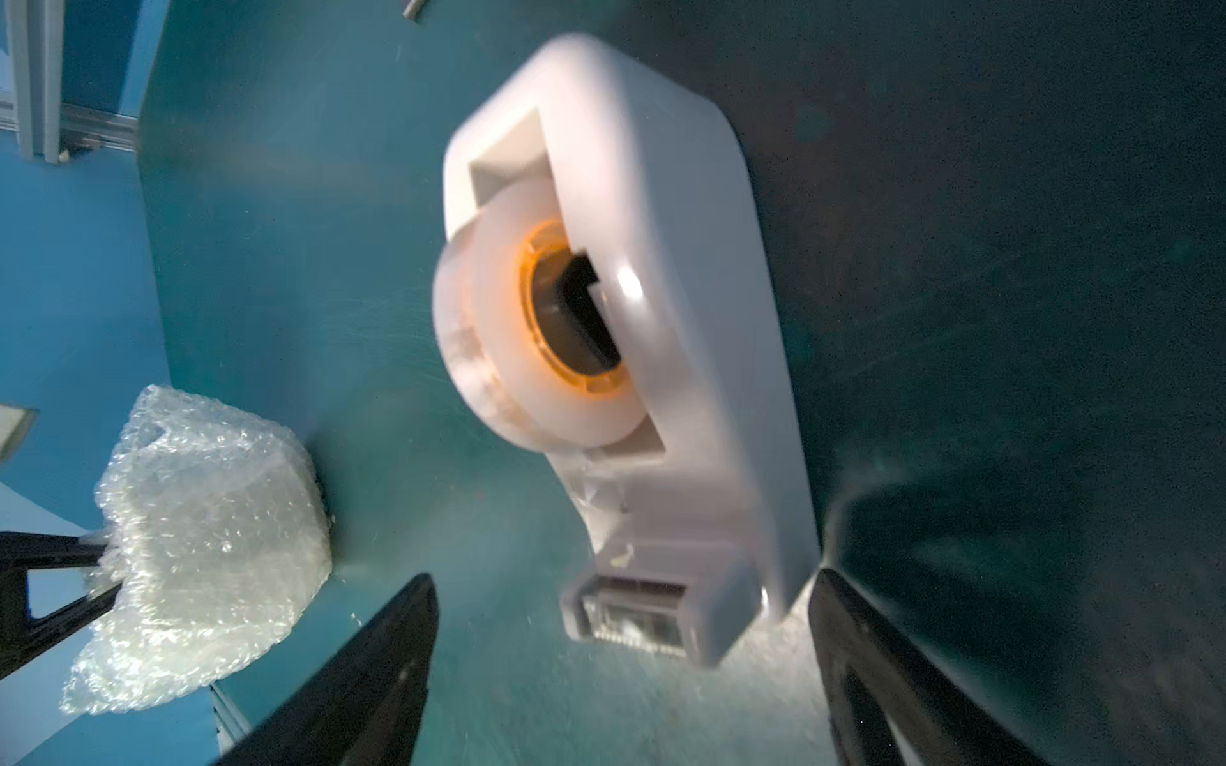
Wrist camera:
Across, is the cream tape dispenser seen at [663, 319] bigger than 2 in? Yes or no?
yes
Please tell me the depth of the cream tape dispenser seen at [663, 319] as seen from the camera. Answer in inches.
I'd say 2.8 in.
